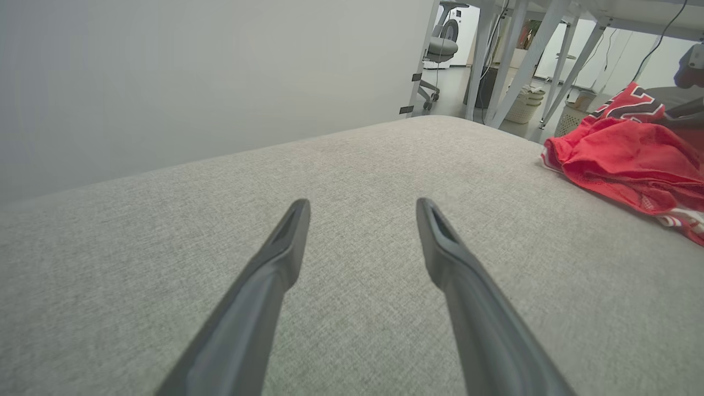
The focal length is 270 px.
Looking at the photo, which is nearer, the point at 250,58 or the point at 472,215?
the point at 472,215

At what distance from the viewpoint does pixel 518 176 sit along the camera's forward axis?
1.001ft

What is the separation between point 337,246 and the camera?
16.8cm

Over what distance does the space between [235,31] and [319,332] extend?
1.523ft

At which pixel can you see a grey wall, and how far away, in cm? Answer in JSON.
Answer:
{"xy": [193, 77], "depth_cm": 41.2}

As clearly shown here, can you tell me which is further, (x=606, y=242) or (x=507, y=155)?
(x=507, y=155)

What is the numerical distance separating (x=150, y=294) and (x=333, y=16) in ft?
1.803

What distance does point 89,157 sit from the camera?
37.3 centimetres

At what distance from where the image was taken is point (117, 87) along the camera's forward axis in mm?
357

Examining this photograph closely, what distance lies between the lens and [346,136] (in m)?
0.359

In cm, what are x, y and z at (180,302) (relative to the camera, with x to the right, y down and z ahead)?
(-7.9, 5.3, 12.3)

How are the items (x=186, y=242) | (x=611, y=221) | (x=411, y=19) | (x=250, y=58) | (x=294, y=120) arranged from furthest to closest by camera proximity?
1. (x=411, y=19)
2. (x=294, y=120)
3. (x=250, y=58)
4. (x=611, y=221)
5. (x=186, y=242)

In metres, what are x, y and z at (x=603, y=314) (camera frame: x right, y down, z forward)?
(0.152, 0.076, 0.153)

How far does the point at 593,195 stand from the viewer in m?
0.294

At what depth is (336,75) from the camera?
587mm

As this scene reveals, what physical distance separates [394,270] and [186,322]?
10.7 centimetres

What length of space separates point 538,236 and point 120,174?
21.59 inches

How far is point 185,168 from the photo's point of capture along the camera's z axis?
9.24 inches
